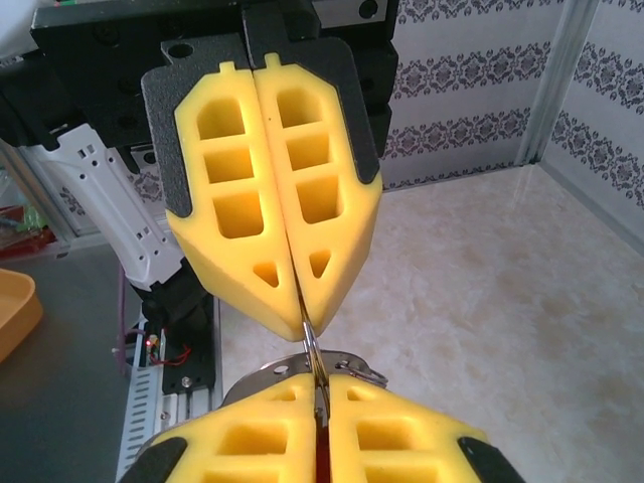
Now find how far the orange tray at (x=14, y=312) is from the surface at (x=370, y=106).
Looks like 65.3 centimetres.

what is distance of the orange tray at (x=14, y=312) to the camera
Roughly 57.5 centimetres.

Between the surface at (x=158, y=454) and the surface at (x=370, y=106), which is nearer the lens?
Pretty sure it's the surface at (x=158, y=454).

distance from camera to the surface at (x=278, y=124)?
Roughly 9.4 centimetres.

I'm trying to tell which is farther from the camera, the surface at (x=570, y=280) or the surface at (x=561, y=410).
The surface at (x=570, y=280) sits farther back.

I'm wondering how far the surface at (x=570, y=280) is from the surface at (x=561, y=410).
Close to 23.0 centimetres.

